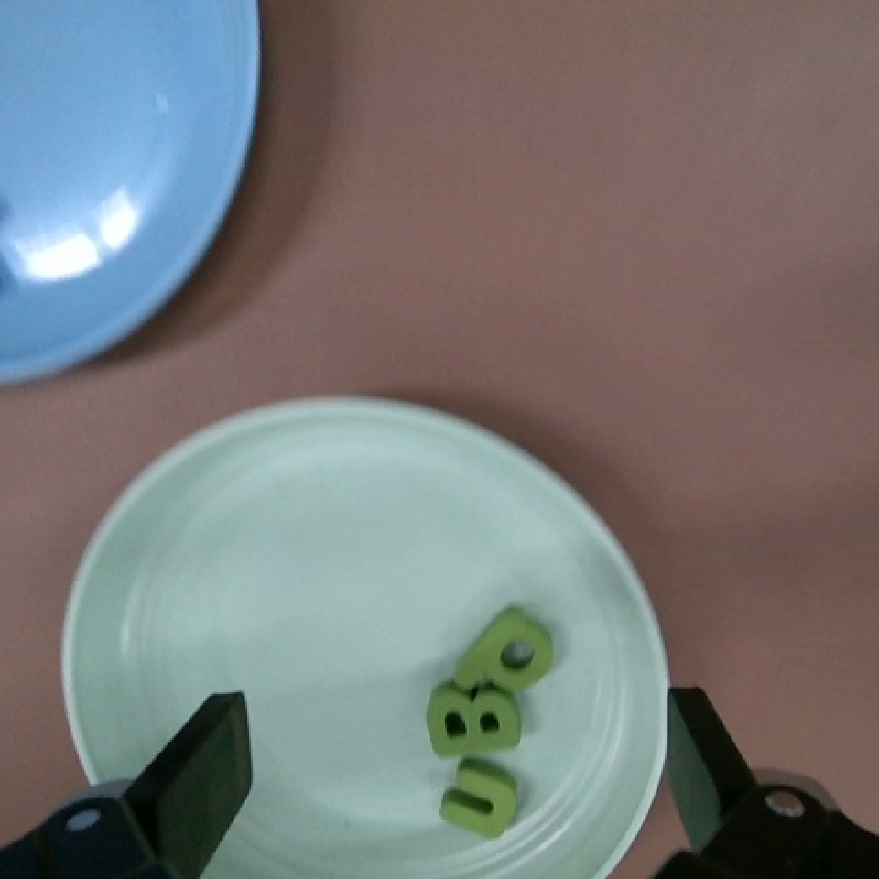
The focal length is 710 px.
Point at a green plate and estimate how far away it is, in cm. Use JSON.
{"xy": [314, 557], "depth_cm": 24.2}
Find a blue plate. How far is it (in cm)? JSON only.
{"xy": [86, 127], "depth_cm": 22.4}
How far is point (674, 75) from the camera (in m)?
0.21
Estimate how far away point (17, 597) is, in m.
0.26
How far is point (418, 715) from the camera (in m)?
0.25
